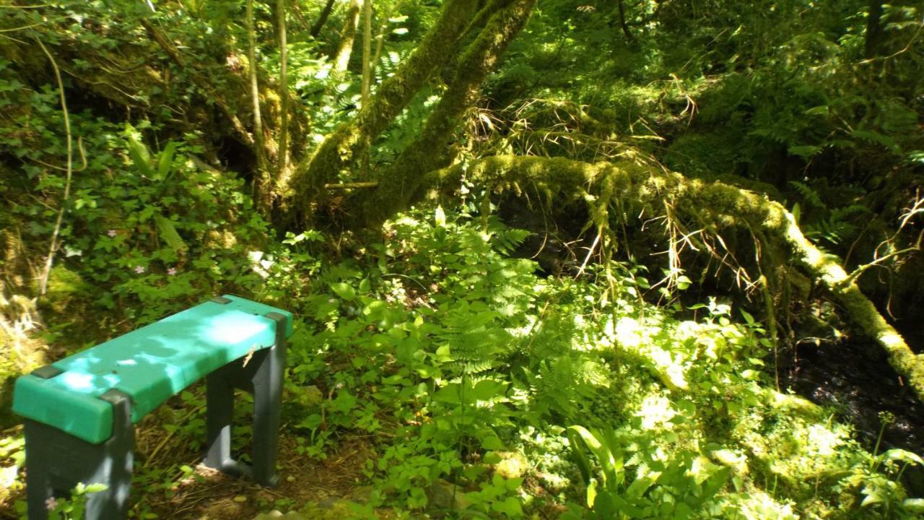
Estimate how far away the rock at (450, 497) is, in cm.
266.8
